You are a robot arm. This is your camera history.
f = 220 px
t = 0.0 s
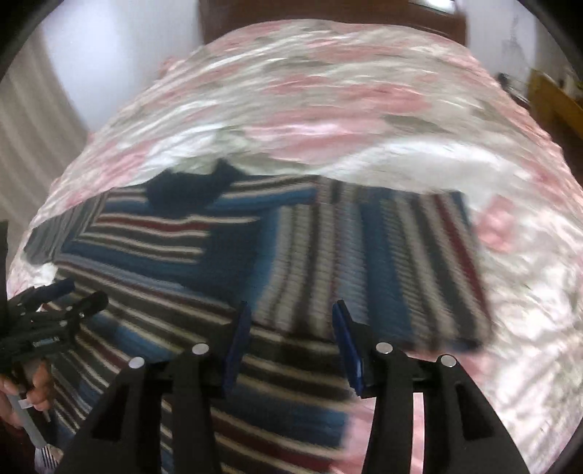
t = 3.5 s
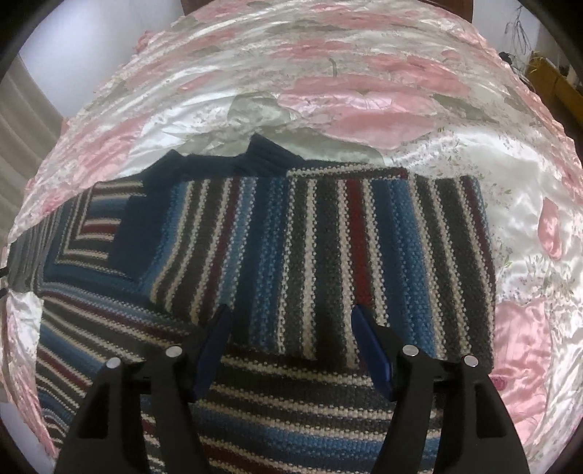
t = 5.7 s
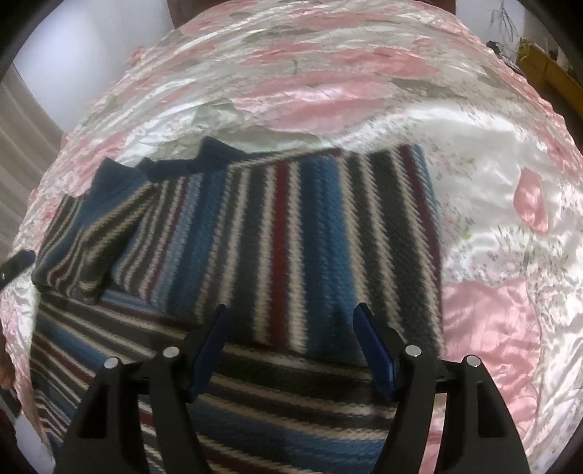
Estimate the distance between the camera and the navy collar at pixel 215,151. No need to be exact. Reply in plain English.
Maybe 9 inches.
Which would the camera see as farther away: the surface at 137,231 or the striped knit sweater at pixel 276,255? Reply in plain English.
The surface at 137,231 is more distant.
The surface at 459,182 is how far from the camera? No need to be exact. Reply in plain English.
Looks like 6 inches.
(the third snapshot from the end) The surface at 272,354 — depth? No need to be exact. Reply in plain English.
It's about 6 inches away.
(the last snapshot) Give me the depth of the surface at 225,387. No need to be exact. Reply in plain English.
Roughly 5 inches from the viewpoint.
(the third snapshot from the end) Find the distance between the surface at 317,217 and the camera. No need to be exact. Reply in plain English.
It's about 9 inches away.
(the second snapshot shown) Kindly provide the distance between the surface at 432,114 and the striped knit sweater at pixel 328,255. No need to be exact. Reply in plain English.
I'd say 10 inches.
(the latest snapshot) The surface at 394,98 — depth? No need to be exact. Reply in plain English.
The depth is 9 inches.
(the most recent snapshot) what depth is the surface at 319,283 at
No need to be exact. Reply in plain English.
Roughly 6 inches from the viewpoint.
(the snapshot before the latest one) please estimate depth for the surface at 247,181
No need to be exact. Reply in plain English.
8 inches from the camera.
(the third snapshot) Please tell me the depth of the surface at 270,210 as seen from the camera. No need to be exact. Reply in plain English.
7 inches, roughly.
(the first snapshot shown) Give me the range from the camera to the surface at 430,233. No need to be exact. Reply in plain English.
Approximately 7 inches.
